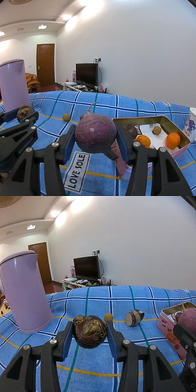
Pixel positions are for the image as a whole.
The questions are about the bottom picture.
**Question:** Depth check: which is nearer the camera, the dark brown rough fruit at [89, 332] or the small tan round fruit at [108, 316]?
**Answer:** the dark brown rough fruit

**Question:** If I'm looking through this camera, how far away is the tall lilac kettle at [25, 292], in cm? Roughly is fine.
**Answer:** 20cm

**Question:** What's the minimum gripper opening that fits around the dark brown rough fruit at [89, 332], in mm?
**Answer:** 38mm

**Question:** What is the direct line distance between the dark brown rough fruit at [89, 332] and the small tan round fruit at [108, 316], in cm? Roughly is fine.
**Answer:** 16cm

